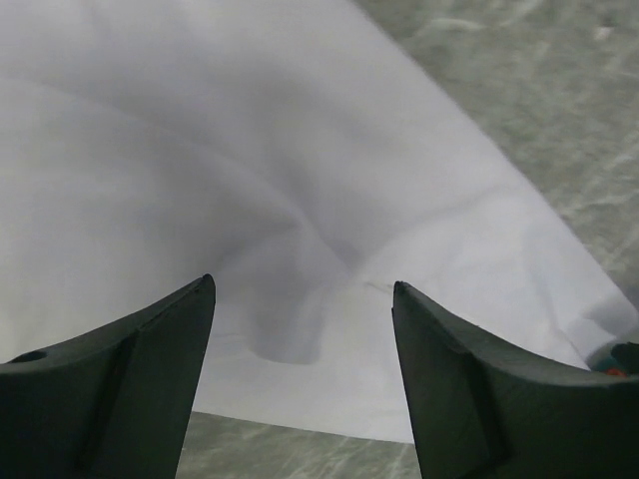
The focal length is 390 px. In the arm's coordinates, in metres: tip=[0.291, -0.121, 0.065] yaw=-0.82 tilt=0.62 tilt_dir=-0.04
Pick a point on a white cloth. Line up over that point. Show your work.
White cloth: pixel (258, 144)
Going straight down, the gripper lands at: (257, 233)
Error right in the picture: about 0.002 m
Error up in the picture: about 0.045 m
Picture right, in the arm's axes = (cos(yaw), sin(yaw)) = (cos(-0.82), sin(-0.82)) = (0.682, -0.731)
Picture up, in the arm's axes = (-sin(yaw), cos(yaw)) = (0.731, 0.682)
Move = error right * picture right + error up * picture up = 0.002 * (0.682, -0.731) + 0.045 * (0.731, 0.682) = (0.034, 0.029) m
Target = tip + move = (0.291, -0.121) + (0.034, 0.029) = (0.325, -0.092) m
Distance to move = sqrt(0.034^2 + 0.029^2) = 0.045 m
Lined up before the move (within 0.02 m)? 0.045 >= 0.02, so no
